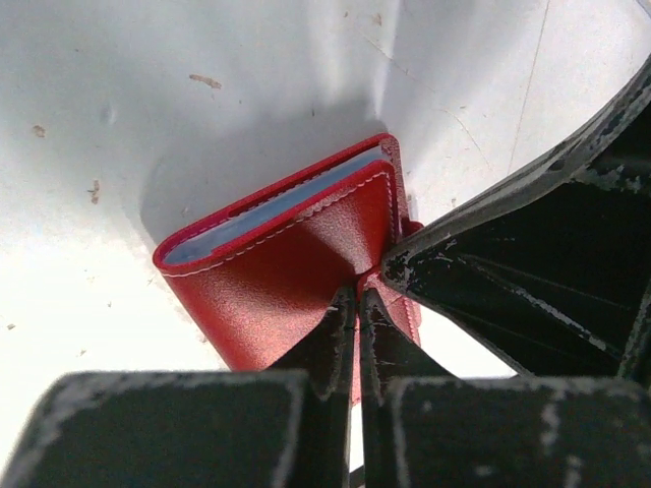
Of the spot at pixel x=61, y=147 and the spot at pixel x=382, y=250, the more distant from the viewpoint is the spot at pixel x=382, y=250.
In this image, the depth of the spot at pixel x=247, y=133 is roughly 11.9 centimetres.
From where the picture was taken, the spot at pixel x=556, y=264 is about 10.4 centimetres away.
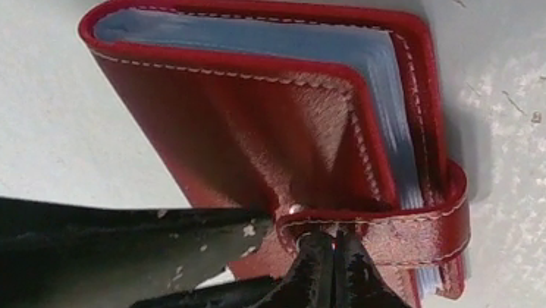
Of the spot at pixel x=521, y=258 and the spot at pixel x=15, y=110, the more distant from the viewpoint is the spot at pixel x=15, y=110.
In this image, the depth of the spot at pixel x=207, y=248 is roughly 15.5 centimetres.
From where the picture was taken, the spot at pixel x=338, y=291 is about 10.5 centimetres away.
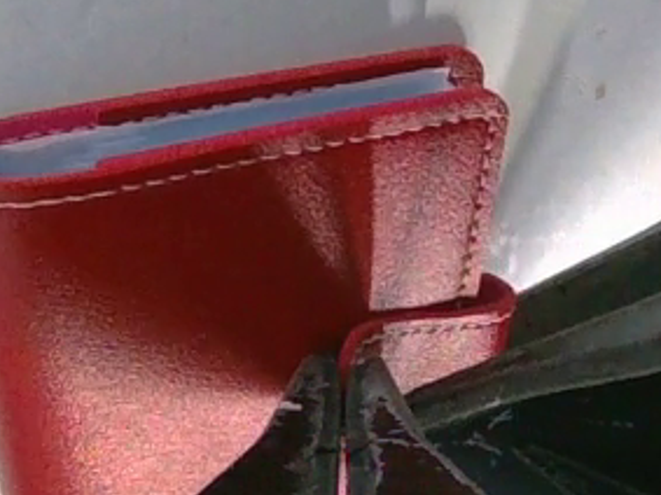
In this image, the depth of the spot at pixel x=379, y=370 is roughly 13.8 centimetres.
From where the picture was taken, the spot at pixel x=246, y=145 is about 12.5 centimetres away.
